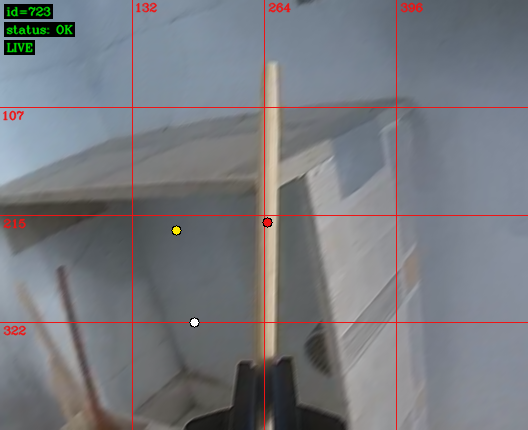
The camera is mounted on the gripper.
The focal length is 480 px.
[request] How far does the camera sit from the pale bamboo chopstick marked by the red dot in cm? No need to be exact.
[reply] 12cm.
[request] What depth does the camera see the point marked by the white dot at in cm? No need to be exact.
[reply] 47cm.
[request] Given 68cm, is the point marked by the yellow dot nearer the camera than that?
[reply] Yes.
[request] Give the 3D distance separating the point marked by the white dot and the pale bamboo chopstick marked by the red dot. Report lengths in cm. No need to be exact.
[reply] 38cm.
